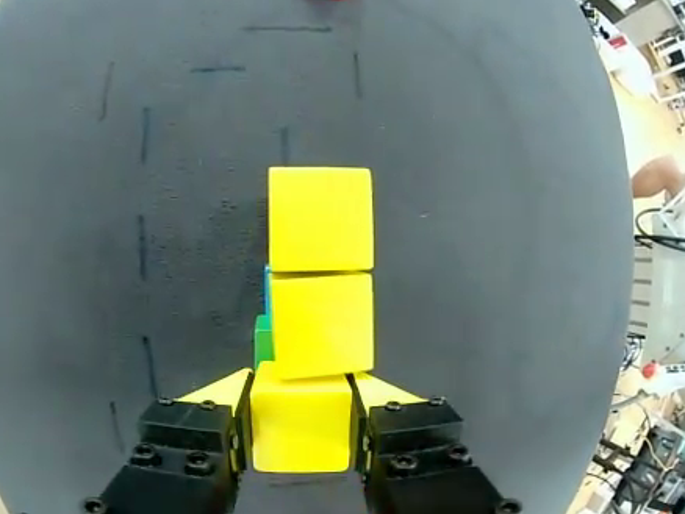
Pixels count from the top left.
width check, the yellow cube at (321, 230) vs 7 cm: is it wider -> No
